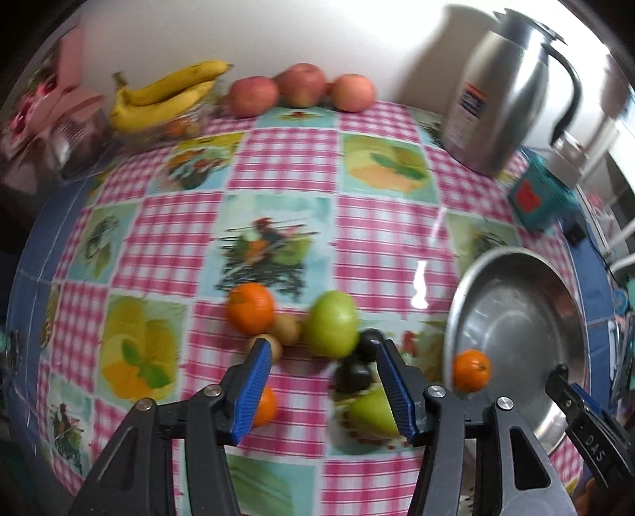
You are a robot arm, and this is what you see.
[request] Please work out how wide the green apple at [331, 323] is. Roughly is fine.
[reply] ~4 cm
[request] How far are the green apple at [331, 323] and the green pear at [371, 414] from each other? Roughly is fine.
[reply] ~7 cm
